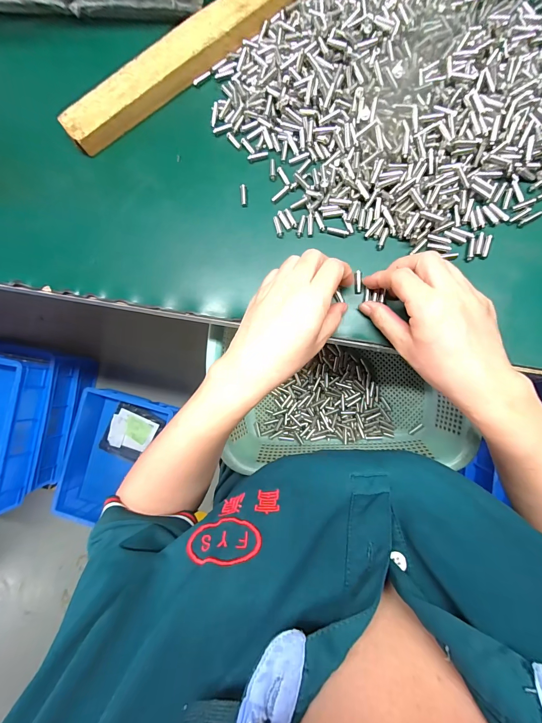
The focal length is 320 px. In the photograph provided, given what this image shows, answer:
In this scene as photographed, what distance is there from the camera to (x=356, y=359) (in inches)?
16.83

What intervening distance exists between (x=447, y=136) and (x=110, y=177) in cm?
33.9

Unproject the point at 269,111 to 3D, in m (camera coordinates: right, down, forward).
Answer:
(-0.001, -0.251, 0.319)

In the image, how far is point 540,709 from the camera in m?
0.118

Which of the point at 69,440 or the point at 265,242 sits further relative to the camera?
the point at 69,440

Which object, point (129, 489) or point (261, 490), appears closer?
point (261, 490)

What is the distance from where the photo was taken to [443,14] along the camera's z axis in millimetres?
298

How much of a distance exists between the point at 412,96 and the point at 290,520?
1.240 feet

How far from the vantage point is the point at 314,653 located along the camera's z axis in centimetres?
13.7

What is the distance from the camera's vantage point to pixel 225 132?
33.2cm

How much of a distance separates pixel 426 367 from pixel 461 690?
0.605ft

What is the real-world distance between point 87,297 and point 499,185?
1.368 ft

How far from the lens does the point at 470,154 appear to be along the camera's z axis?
292mm

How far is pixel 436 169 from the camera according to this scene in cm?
29.7

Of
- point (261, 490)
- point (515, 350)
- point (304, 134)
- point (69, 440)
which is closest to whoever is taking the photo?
point (261, 490)

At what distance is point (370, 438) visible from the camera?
1.387 feet

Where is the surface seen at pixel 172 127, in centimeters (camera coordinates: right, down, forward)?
(-10.5, -24.9, 33.9)

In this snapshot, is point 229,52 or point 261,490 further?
point 229,52

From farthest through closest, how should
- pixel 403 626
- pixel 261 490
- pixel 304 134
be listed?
pixel 304 134
pixel 261 490
pixel 403 626

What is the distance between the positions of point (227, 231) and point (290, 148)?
10.5 cm

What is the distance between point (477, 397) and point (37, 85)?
571 mm

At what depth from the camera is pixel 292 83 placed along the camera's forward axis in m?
0.307

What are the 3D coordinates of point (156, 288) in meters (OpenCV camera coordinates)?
(-0.115, -0.074, 0.321)
